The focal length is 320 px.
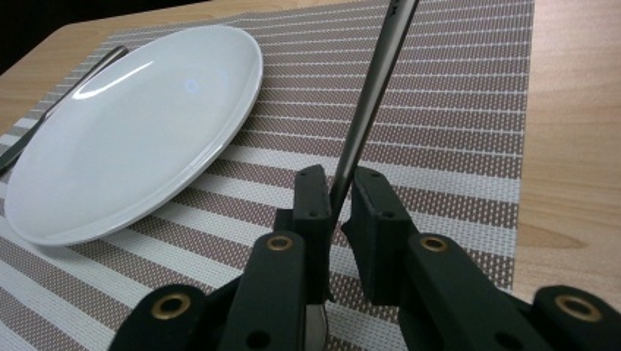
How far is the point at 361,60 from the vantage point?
0.667 feet

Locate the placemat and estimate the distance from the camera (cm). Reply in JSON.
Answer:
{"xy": [453, 116], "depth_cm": 15.5}

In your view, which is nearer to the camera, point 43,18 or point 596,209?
point 596,209

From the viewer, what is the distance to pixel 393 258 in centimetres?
7.6

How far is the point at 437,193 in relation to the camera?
0.135 meters

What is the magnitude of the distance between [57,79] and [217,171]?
1.058 feet

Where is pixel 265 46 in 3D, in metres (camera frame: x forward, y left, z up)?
(0.254, 0.035, 0.103)

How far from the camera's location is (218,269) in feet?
0.485

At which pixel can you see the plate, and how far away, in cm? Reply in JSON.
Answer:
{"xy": [132, 125], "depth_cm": 24.2}

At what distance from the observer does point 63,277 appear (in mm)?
178

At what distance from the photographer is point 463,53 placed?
7.00 inches

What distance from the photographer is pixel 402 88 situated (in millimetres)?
177

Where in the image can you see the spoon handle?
(374, 88)

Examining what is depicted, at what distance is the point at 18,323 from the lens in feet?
0.555

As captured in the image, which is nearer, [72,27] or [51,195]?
[51,195]

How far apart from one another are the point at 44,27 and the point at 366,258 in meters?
1.406

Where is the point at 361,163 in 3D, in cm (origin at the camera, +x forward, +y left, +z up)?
(15.7, -2.5, 0.6)

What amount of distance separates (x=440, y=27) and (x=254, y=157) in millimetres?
141

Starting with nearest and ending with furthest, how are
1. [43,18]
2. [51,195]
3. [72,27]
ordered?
[51,195], [72,27], [43,18]

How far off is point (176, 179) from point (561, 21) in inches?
8.72
